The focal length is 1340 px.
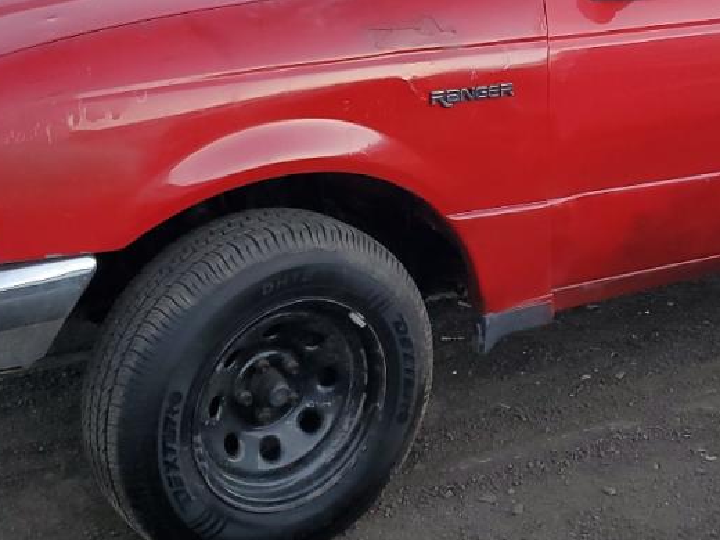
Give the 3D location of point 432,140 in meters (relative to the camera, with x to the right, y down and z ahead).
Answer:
(0.18, -0.31, 3.22)

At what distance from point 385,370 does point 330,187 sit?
0.49 meters

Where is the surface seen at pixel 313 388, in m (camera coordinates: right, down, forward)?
(-0.11, 0.29, 3.32)

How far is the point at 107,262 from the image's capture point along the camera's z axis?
3.24 m

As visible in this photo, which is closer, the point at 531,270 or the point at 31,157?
the point at 31,157

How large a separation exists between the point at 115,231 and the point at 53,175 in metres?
0.19

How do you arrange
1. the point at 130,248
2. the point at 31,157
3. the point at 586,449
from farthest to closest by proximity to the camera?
the point at 586,449
the point at 130,248
the point at 31,157

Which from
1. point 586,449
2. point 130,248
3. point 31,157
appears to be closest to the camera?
point 31,157

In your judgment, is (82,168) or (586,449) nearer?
(82,168)

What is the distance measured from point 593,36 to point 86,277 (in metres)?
1.41

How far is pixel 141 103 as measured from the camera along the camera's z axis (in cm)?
283

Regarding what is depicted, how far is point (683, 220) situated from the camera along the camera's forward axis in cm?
378

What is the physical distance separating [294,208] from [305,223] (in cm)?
17

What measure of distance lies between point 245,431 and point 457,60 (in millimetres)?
1019

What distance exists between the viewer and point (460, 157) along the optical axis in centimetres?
327

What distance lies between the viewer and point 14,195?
277 cm

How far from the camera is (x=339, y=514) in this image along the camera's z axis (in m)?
3.34

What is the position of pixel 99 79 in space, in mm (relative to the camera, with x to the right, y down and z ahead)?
(-531, -392, 2804)

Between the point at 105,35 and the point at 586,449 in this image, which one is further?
the point at 586,449

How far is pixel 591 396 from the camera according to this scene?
422cm

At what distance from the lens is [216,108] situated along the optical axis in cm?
292

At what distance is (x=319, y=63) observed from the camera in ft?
9.90

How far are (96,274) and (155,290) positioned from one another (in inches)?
12.5
